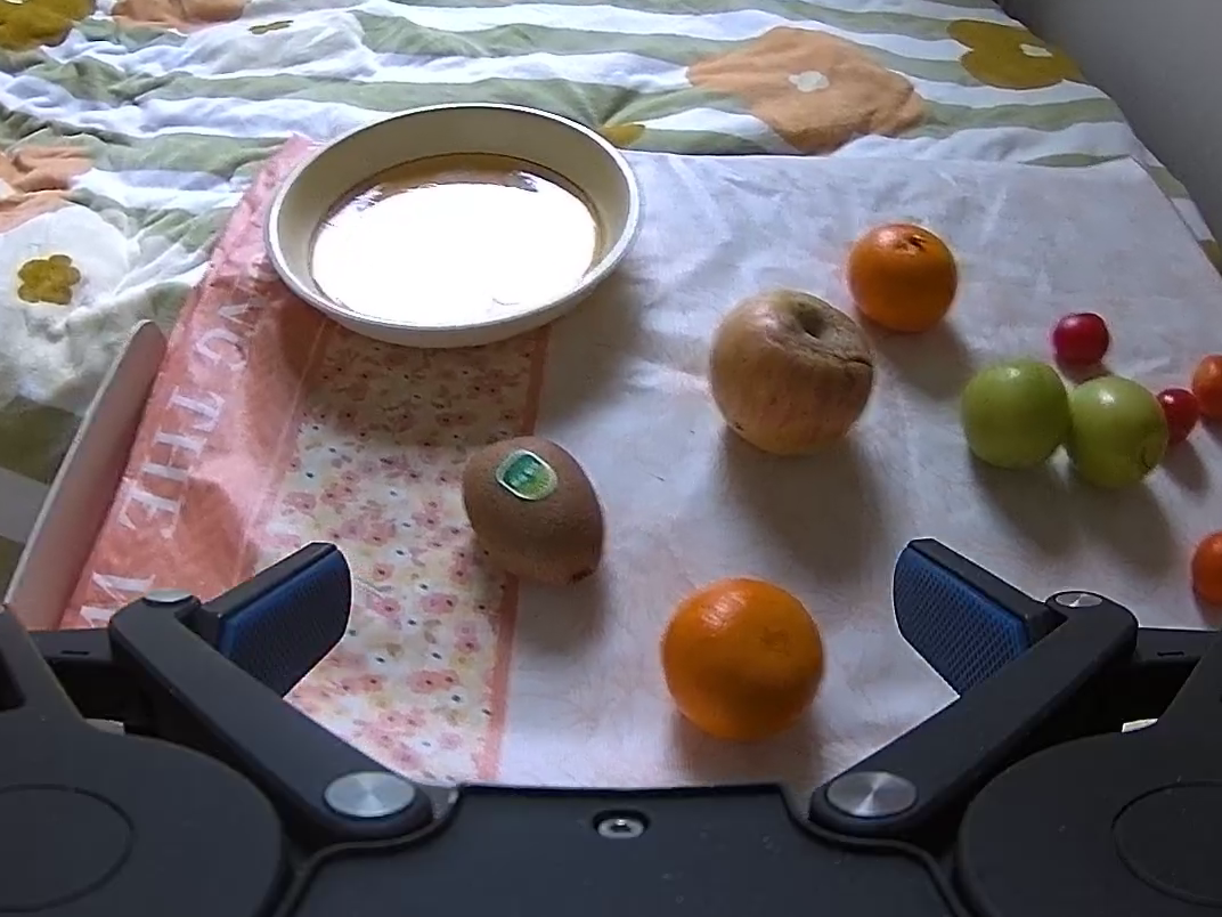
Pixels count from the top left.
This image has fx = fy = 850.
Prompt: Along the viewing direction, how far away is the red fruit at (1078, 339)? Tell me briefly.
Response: Estimated at 42.0 cm.

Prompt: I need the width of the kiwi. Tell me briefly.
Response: 4.8 cm or so.

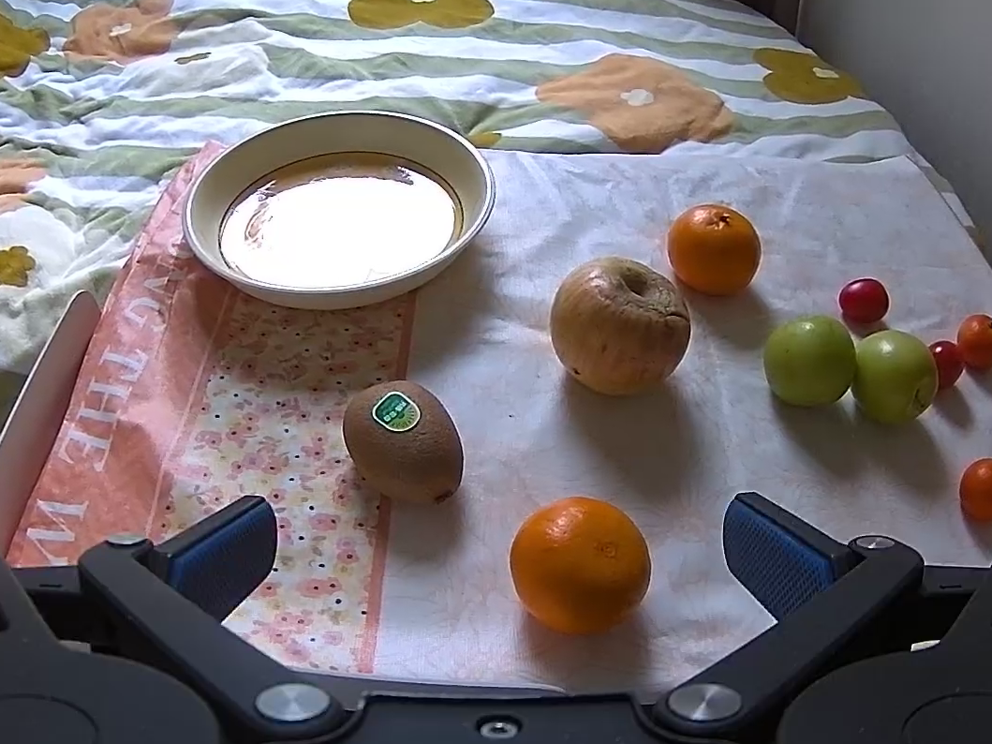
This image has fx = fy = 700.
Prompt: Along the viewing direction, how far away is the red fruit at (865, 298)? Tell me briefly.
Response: Estimated at 41.5 cm.

